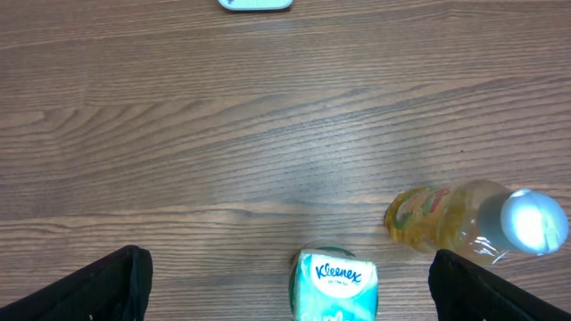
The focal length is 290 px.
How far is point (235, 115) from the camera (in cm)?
32.5
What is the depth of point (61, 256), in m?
0.303
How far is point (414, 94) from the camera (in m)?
0.323
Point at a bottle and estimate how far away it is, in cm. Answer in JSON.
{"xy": [476, 218], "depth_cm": 16.1}
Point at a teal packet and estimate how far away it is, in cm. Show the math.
Position in the image: (334, 282)
Endpoints: (290, 284), (377, 284)
Size in pixels = 377 - 290 = 87 px
True size: about 5.7 cm
Distance = focal length * true size / size in pixels = 290 * 5.7 / 87 = 19.0 cm
